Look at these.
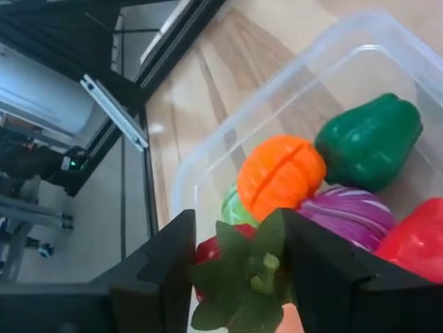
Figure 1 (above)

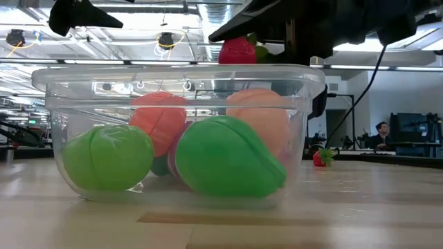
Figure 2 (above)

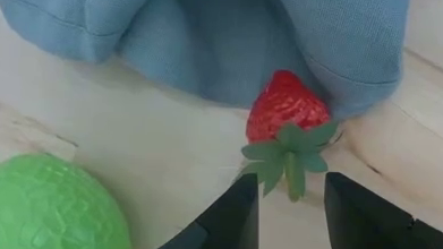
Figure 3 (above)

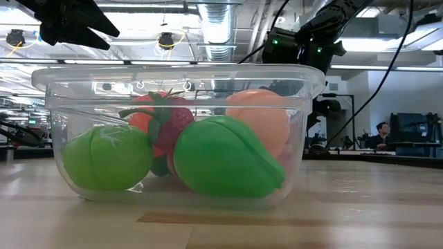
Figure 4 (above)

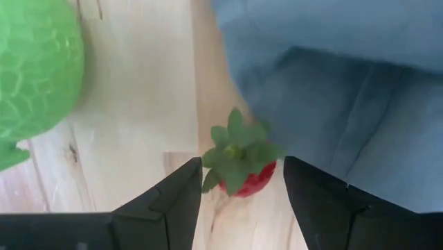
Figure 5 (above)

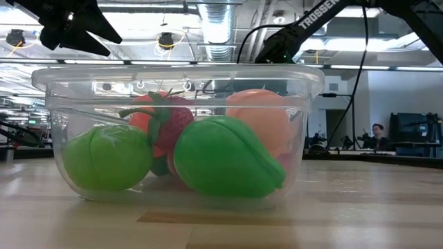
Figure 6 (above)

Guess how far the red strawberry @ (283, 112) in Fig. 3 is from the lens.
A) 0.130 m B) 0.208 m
A)
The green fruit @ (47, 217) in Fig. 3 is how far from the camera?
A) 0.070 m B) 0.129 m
B)
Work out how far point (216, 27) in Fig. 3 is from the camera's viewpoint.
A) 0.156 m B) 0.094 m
A)
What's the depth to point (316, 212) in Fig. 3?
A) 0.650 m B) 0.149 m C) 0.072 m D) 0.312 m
B)
